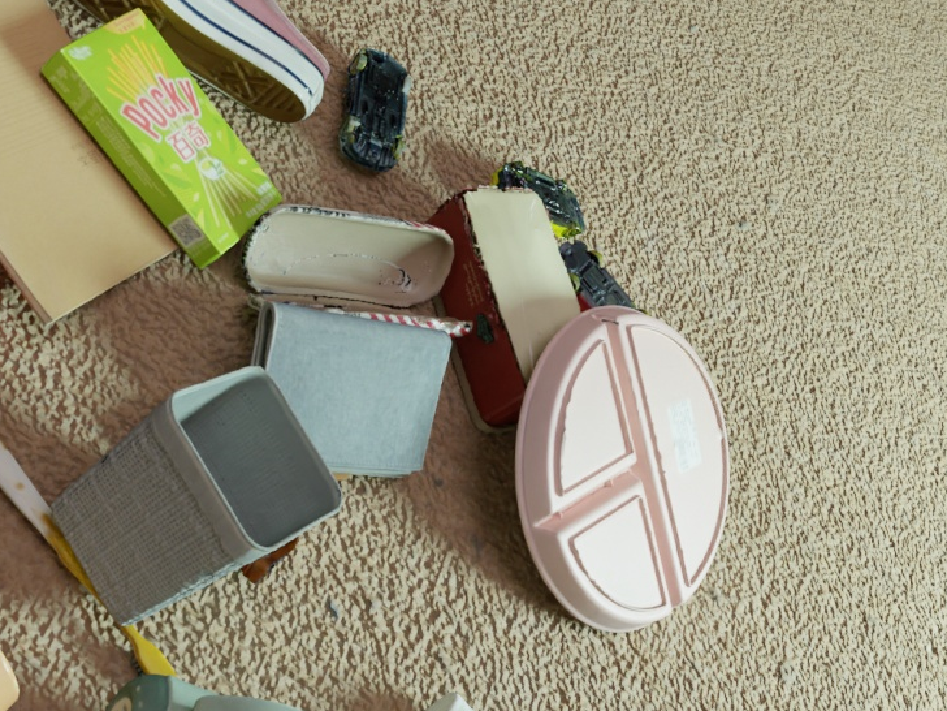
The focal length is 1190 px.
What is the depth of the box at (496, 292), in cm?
85.8
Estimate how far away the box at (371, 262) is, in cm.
79.1
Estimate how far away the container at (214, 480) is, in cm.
62.5
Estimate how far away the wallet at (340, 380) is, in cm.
74.5
